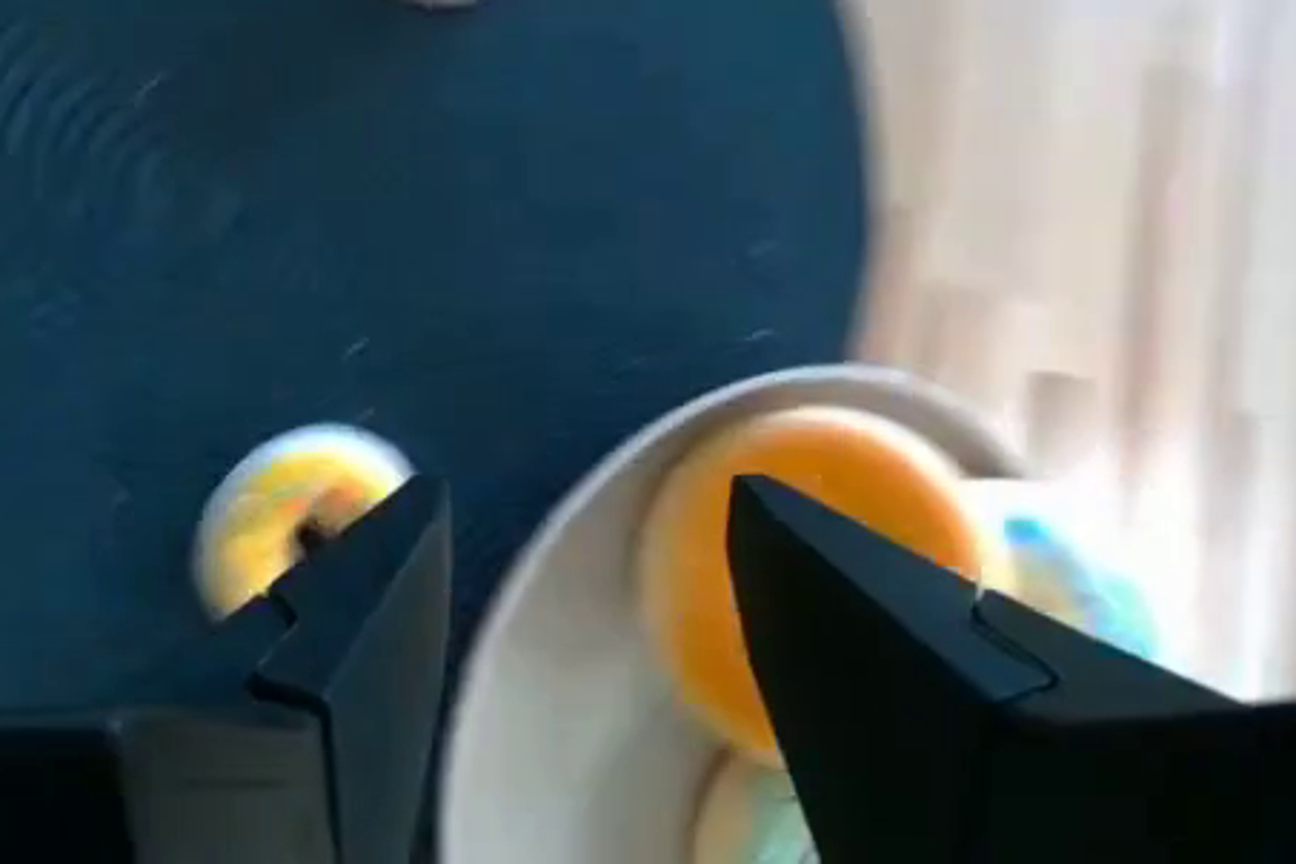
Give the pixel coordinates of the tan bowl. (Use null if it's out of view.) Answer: 545,622
